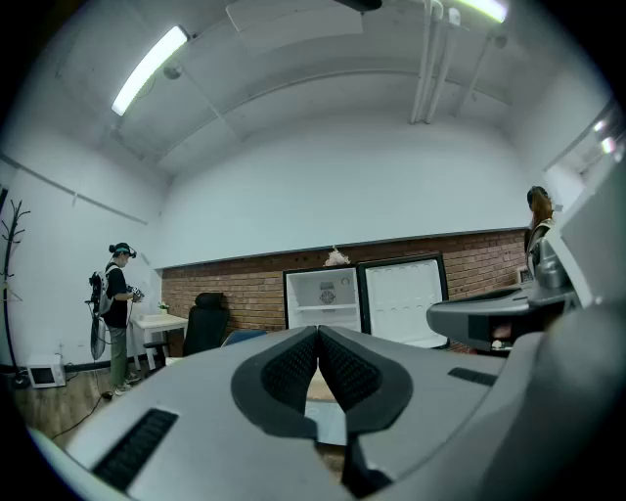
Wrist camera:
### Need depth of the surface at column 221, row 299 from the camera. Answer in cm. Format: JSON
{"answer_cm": 133.1}

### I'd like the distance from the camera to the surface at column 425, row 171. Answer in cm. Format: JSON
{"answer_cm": 105.4}

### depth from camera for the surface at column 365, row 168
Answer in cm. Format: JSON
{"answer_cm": 119.5}

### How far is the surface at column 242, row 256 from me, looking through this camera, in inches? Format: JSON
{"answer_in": 51.5}

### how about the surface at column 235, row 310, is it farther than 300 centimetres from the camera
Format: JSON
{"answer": false}

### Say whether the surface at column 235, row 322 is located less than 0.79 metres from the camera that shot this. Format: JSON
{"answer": false}

